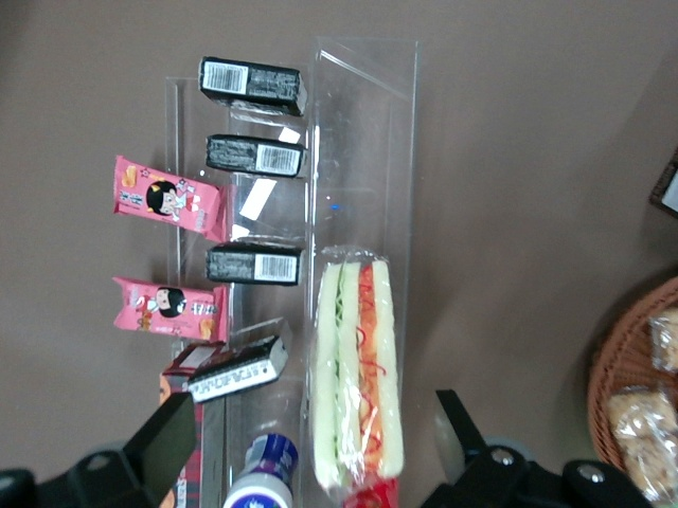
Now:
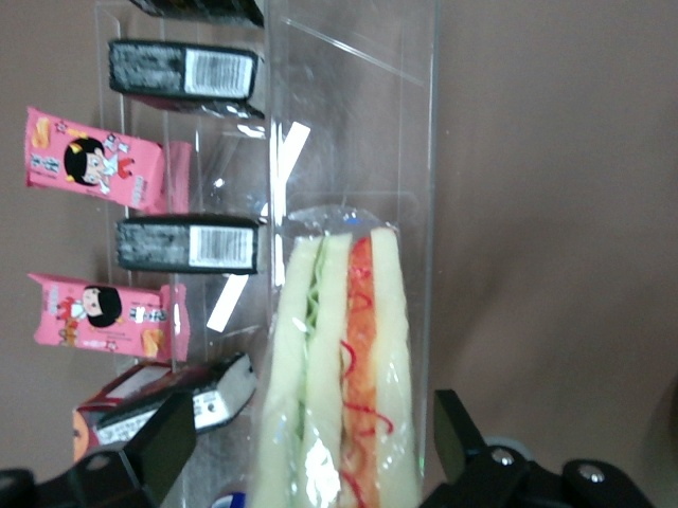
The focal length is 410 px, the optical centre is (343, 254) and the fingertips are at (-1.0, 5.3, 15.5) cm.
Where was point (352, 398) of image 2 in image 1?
[364, 358]
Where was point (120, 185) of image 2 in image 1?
[187, 216]
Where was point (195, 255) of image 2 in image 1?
[258, 273]
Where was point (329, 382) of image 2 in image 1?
[351, 349]
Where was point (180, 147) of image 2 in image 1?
[230, 188]
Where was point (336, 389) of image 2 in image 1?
[355, 353]
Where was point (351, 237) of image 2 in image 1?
[359, 265]
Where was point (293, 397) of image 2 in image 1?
[332, 358]
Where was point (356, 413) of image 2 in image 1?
[366, 365]
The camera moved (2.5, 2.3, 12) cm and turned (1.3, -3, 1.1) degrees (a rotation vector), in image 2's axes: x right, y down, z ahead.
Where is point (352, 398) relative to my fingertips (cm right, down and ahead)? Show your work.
In image 1: (364, 358)
Lens distortion: small
With the camera's turn undone = (364, 358) rotated by (-1.3, 3, -1.1) degrees = (388, 368)
Disparity in x = 388 - 352 = 36 px
Pixels from centre = 388 - 343 = 45 px
Depth = (focal length * move right - pixels from centre * move ahead) / disparity = (410 * 2.5 - 45 * 12) / 36 = (1025 - 540) / 36 = 485 / 36 = 13.5 cm
Right of the camera = (x - centre x) * depth / focal length = (352 - 343) * 13.5 / 410 = 0.3 cm
Down from the camera = (y - centre y) * depth / focal length = (398 - 254) * 13.5 / 410 = 4.7 cm
From the fingertips = (right, down, depth) - fingertips = (0.3, 4.7, 13.5) - (-1.0, 5.3, 15.5) = (1.3, -0.6, -2.0) cm
If I closed now, would that point be between the fingertips? yes
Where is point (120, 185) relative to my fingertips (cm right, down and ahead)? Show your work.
In image 1: (187, 216)
Lens distortion: small
With the camera's turn undone = (187, 216) rotated by (-1.3, 3, -1.1) degrees = (211, 229)
Disparity in x = 211 - 120 = 91 px
Pixels from centre = 211 - 343 = -132 px
Depth = (focal length * move right - pixels from centre * move ahead) / disparity = (410 * 2.5 - (-132) * 12) / 91 = (1025 - (-1584)) / 91 = 2609 / 91 = 28.7 cm
Right of the camera ~ -15.9 cm
Down from the camera ~ -4.9 cm
From the fingertips = (right, down, depth) - fingertips = (-15.9, -4.9, 28.7) - (-1.0, 5.3, 15.5) = (-14.9, -10.2, 13.2) cm
If I closed now, would that point be between the fingertips? no
